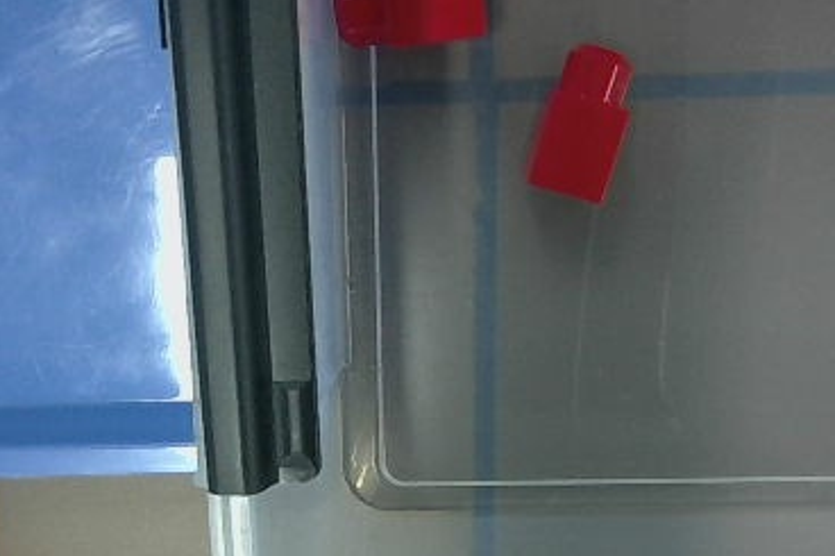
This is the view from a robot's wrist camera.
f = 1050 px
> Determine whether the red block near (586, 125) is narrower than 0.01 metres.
No.
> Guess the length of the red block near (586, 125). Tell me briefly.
The estimate for the length of the red block near (586, 125) is 0.055 metres.
